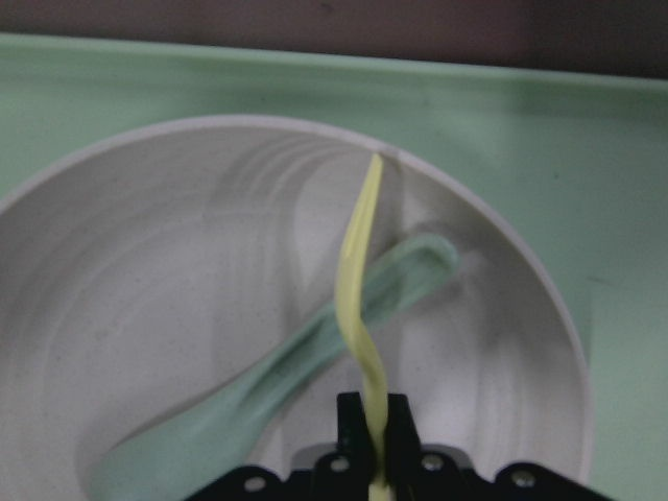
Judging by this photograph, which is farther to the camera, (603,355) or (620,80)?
(603,355)

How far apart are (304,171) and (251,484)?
0.276 ft

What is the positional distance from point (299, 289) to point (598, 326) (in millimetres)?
104

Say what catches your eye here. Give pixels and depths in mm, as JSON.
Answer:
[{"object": "spoon", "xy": [261, 386], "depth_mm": 158}, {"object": "fork", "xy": [359, 281], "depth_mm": 152}]

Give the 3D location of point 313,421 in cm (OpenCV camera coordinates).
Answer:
(-0.8, 5.8, 16.5)

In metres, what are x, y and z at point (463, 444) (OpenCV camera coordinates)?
(0.045, 0.068, 0.171)

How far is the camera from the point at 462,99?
0.149 metres

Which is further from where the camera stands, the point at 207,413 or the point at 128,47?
the point at 207,413

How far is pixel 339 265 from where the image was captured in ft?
0.503

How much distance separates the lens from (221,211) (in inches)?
5.71

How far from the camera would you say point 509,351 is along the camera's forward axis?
0.163m

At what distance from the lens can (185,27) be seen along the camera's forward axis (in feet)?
0.465

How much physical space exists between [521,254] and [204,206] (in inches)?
4.02

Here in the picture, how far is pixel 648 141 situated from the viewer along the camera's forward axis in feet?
0.510

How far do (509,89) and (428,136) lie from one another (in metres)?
0.028

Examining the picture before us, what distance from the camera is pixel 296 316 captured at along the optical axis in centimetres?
15.6

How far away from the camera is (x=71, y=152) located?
0.145 m

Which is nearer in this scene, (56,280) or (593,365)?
(56,280)
